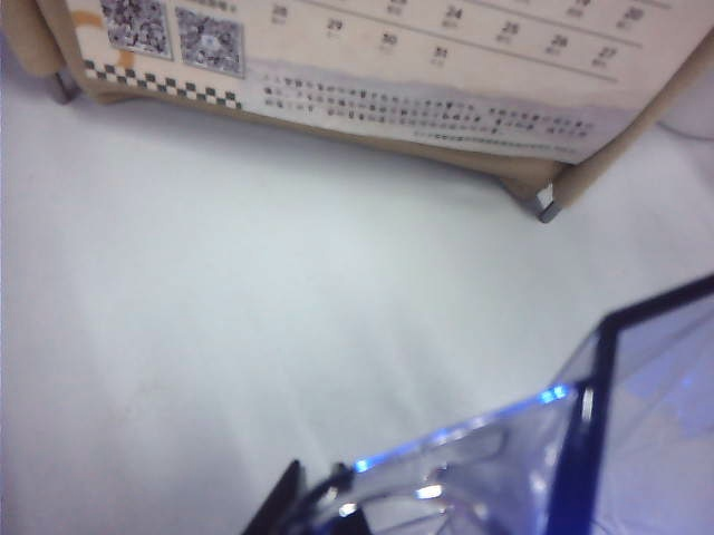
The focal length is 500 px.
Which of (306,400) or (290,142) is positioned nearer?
(306,400)

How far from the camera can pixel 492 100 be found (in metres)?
0.15

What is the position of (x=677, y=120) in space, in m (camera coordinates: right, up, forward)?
(0.145, 0.069, 0.237)

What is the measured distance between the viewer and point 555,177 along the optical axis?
0.609ft

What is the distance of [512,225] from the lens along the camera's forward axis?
0.659 ft

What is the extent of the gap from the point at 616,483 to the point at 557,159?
114 millimetres

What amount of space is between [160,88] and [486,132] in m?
0.10

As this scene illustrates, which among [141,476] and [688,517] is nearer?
[141,476]

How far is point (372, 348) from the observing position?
17.3 centimetres

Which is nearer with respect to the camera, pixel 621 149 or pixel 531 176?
pixel 621 149

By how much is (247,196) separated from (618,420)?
15.9cm

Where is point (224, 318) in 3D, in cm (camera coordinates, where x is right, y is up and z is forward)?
(-4.7, -1.6, 16.8)

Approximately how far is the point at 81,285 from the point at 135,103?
74mm

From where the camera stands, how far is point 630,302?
7.78 inches

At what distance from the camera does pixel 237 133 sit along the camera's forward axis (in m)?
0.20

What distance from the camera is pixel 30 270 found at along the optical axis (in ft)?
0.54

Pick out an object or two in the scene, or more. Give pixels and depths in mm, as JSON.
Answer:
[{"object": "calendar", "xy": [445, 78], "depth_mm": 143}]

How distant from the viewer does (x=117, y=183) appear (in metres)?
0.18
